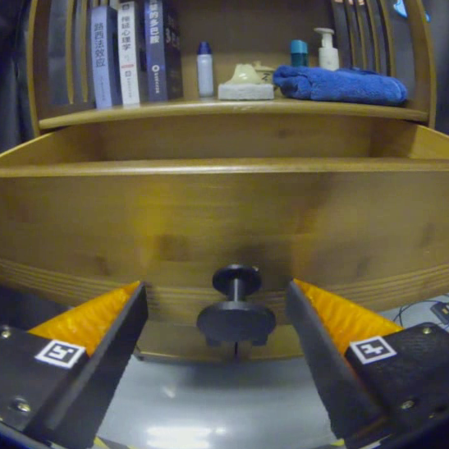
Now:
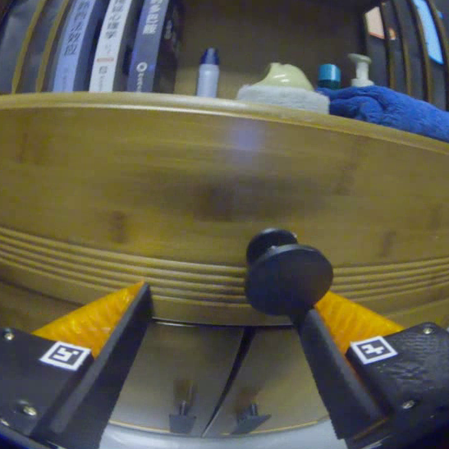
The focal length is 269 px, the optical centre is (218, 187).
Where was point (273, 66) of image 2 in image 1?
[237, 68]
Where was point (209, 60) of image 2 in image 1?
[203, 51]
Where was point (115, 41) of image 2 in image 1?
[131, 51]
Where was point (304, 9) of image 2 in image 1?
out of view
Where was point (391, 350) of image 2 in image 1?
on the gripper
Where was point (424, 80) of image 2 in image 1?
[372, 49]
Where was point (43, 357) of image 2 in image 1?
on the gripper
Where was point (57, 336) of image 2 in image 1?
on the gripper
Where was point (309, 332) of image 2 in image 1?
on the gripper
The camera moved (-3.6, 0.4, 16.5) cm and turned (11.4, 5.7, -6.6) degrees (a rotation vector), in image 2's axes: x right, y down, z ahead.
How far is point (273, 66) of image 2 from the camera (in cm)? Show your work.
In image 1: (237, 68)
Lens distortion: too large to triangulate
Depth ≈ 19.2 cm
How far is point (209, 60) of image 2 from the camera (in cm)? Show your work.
In image 1: (203, 51)
Lens distortion: too large to triangulate
Depth ≈ 37.0 cm
